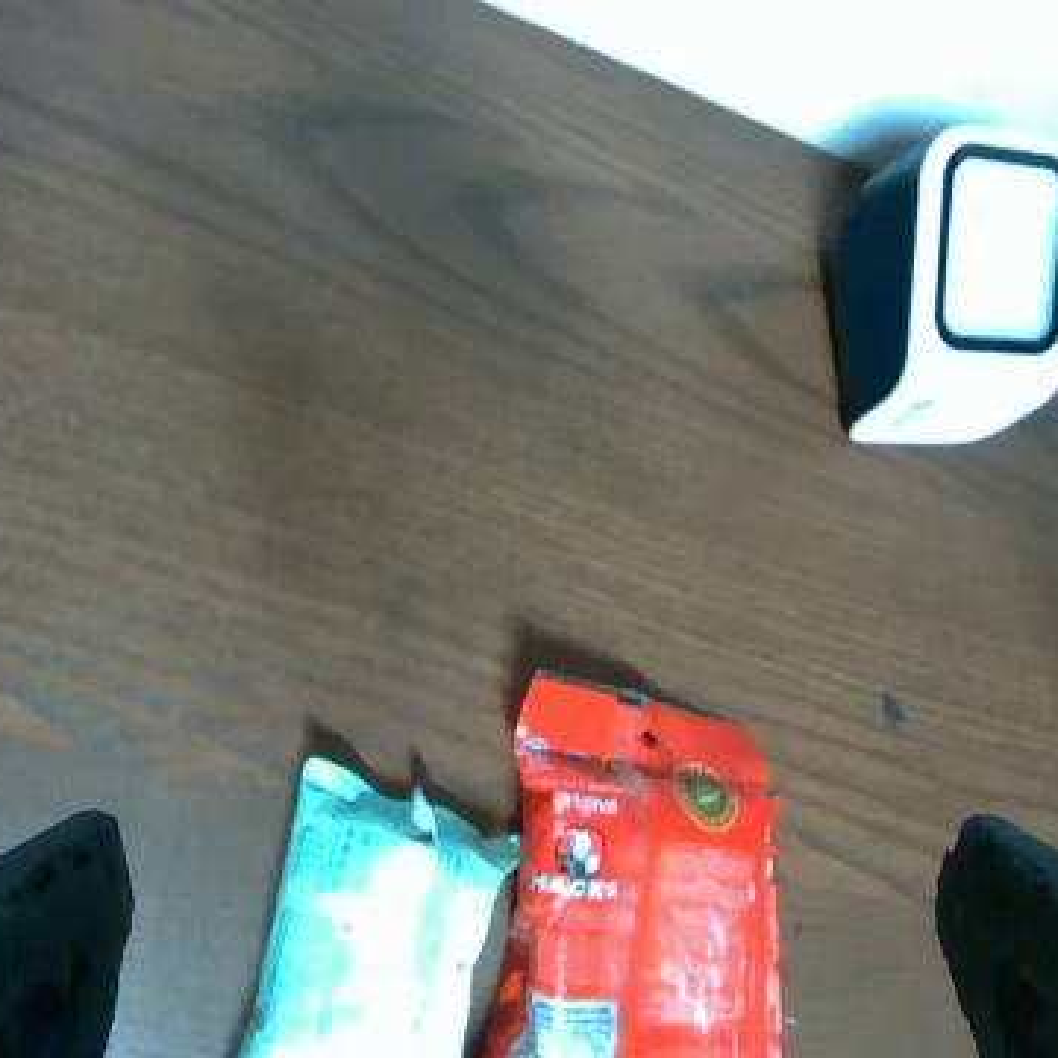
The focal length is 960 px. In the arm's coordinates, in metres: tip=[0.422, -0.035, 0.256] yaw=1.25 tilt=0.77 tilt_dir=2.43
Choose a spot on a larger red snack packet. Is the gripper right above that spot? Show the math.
Larger red snack packet: pixel (642, 974)
Going straight down, the gripper lands at: (259, 793)
Offset right in the picture: about 0.131 m
Offset up in the picture: about -0.060 m
Picture right, in the arm's axes = (cos(yaw), sin(yaw)) = (cos(1.25), sin(1.25)) = (0.315, 0.949)
Picture up, in the arm's axes = (-sin(yaw), cos(yaw)) = (-0.949, 0.315)
Move = offset right * picture right + offset up * picture up = 0.131 * (0.315, 0.949) + (-0.060) * (-0.949, 0.315) = (0.098, 0.105) m
Target = tip + move = (0.422, -0.035) + (0.098, 0.105) = (0.520, 0.070) m
Distance to move = sqrt(0.098^2 + 0.105^2) = 0.144 m
Lined up (within 0.02 m)? 0.144 >= 0.02, so no
